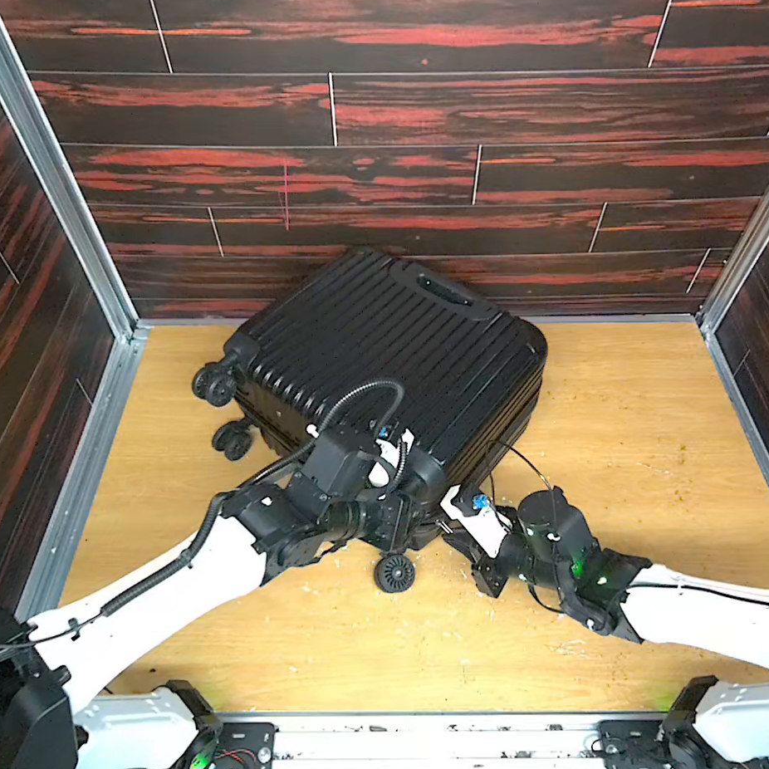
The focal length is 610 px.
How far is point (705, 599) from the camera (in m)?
0.550
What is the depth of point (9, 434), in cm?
90.1
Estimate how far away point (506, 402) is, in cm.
85.5
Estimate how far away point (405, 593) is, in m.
0.870
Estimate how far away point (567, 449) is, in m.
1.059
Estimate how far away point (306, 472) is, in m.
0.613
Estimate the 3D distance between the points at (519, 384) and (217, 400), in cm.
43.8
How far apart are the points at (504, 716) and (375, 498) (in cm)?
35.7
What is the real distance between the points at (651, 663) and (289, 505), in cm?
57.7
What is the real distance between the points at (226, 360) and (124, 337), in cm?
46.7
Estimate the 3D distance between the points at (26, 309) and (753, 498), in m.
1.180
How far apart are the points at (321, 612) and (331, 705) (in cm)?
12.2
